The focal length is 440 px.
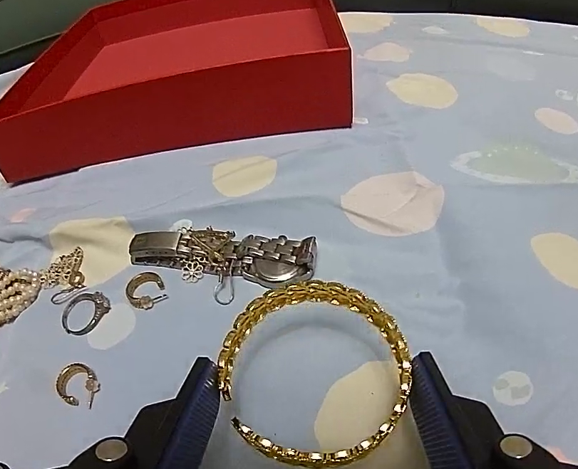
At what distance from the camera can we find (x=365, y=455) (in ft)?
0.385

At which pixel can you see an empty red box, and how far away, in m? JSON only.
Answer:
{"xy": [182, 72], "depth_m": 0.211}

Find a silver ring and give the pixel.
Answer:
(86, 311)

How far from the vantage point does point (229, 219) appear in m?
0.203

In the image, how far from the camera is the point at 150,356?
15.9cm

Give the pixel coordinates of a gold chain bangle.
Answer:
[318,375]

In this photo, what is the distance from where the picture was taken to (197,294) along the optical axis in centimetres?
17.7

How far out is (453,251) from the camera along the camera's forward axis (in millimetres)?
173

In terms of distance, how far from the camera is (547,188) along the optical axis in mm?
191

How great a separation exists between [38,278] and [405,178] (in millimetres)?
189

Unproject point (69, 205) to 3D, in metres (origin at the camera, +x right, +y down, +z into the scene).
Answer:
(-0.128, -0.018, 0.232)

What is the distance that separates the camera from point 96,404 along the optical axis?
0.480 ft

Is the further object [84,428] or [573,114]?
[573,114]

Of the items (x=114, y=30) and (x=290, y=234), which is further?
(x=114, y=30)

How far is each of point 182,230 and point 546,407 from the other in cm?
16.8

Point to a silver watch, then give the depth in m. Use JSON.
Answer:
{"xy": [239, 250], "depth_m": 0.189}

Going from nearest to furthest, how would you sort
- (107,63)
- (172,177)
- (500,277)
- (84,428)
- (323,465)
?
(323,465)
(84,428)
(500,277)
(172,177)
(107,63)

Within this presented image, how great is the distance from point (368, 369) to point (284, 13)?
1.202 feet

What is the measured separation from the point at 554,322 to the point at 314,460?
0.336ft

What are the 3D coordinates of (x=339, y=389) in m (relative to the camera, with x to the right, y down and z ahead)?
(0.017, 0.052, 0.140)

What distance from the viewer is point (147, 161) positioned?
0.812 ft
